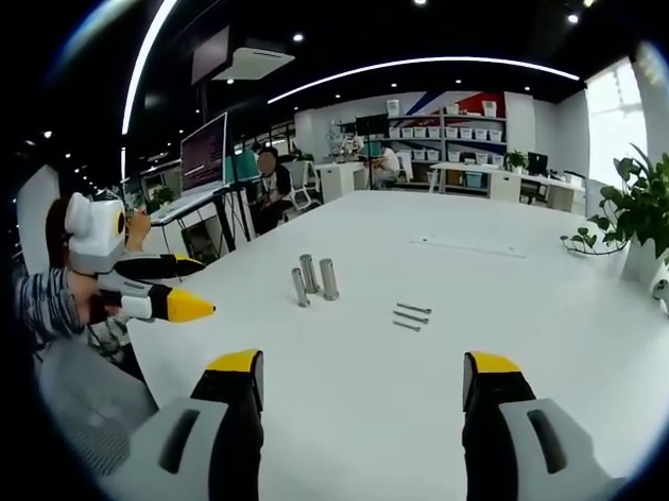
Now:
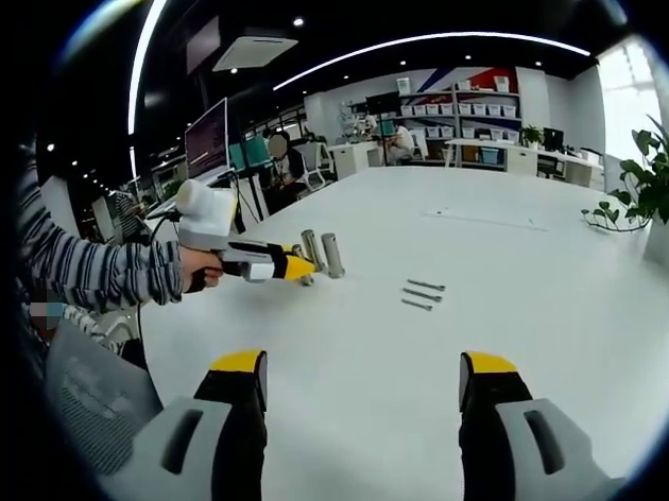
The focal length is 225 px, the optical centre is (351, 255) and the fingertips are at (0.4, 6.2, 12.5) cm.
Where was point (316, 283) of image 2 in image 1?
[312, 305]
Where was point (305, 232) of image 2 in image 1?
[303, 257]
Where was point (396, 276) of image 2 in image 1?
[387, 299]
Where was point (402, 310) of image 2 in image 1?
[393, 331]
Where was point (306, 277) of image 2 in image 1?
[302, 298]
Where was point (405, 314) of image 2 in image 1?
[395, 335]
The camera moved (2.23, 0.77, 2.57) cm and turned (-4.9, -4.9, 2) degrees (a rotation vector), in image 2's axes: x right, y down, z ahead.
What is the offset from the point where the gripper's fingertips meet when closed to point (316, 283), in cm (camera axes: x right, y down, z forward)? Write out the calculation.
Match in image 1: (312, 305)
Lens distortion: small
With the camera's turn undone = (312, 305) rotated by (4.9, 4.9, -2) degrees = (333, 286)
Shift in x = 333 - 316 = 17 px
Pixels from centre = 333 - 351 = -18 px
Depth = (focal length * move right - pixels from centre * move ahead) / shift = (225 * 2.23 - (-18) * 2.57) / 17 = (501.75 - (-46.26)) / 17 = 548.01 / 17 = 32.2 cm
Right of the camera ~ -5.0 cm
Down from the camera ~ 4.2 cm
From the fingertips = (right, down, depth) - fingertips = (-5.0, 4.2, 32.2) - (0.4, 6.2, 12.5) = (-5.4, -2.0, 19.7) cm
Between the fingers? no
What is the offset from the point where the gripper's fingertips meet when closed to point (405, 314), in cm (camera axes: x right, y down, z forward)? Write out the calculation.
Match in image 1: (395, 335)
Lens distortion: too large to triangulate
Depth ~ 24.5 cm
Right of the camera ~ 6.2 cm
Down from the camera ~ 6.8 cm
From the fingertips = (right, down, depth) - fingertips = (6.2, 6.8, 24.5) - (0.4, 6.2, 12.5) = (5.8, 0.6, 12.0) cm
Between the fingers? no
